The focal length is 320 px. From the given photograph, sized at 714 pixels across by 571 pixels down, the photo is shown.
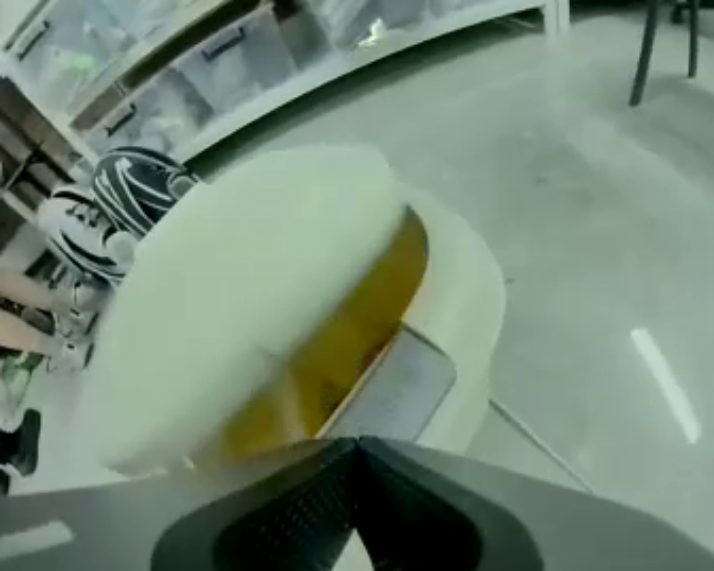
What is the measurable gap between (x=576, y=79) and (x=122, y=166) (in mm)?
1454

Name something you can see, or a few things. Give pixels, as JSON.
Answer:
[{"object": "trash bin", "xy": [494, 306]}]

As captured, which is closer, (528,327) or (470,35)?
(528,327)

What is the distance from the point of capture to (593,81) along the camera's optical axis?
2.451 ft

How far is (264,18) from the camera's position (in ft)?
2.945

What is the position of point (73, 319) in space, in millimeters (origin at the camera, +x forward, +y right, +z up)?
(1088, -1191, -144)

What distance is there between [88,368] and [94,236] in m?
0.512

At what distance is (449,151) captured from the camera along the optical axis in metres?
0.809

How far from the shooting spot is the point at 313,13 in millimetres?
854

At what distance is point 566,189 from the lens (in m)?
0.600

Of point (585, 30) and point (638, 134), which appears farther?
point (585, 30)

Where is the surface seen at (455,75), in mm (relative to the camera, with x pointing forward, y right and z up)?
(1034, 365, 781)

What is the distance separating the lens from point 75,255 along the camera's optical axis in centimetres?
103.3

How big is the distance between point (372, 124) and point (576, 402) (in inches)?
39.86

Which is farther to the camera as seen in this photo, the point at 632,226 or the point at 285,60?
the point at 285,60

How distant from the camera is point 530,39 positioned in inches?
39.87

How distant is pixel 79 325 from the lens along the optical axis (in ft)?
3.581

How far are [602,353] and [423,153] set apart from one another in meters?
0.669
